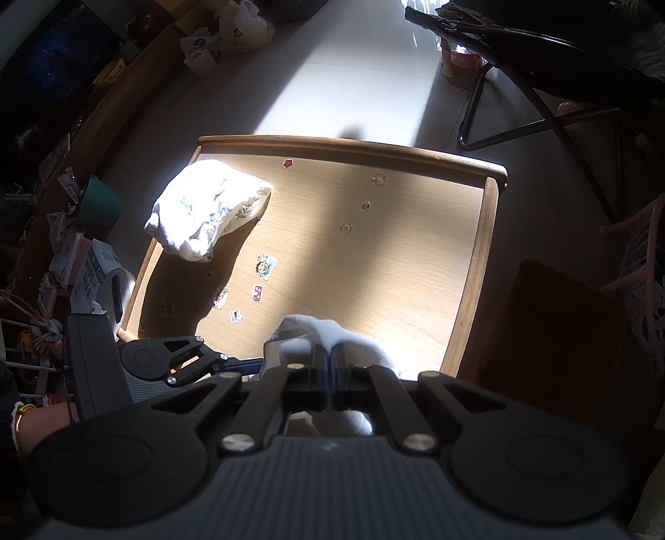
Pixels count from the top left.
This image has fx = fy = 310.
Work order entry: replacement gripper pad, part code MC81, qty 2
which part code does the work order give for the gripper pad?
MC81
Please determine whether the point at x=437, y=387 is closer to the camera than the point at x=358, y=72.
yes
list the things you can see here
A wooden table with stickers on it, two bunched-up cloths, black grippers, a dark chair with metal legs, plastic bags and a teal container.
Could you estimate how far the black metal folding chair located at x=540, y=83 is from the camera? A rough figure will do.
38 cm
What is the Euclidean distance between the black metal folding chair located at x=540, y=83 and the point at x=338, y=232? A rough figure will do.
51 cm
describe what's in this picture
A black gripper reaches over a sunlit wooden table and holds a pale cloth, with another cloth and some small stickers on the tabletop and a cluttered room around it.
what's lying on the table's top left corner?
a crumpled white patterned cloth
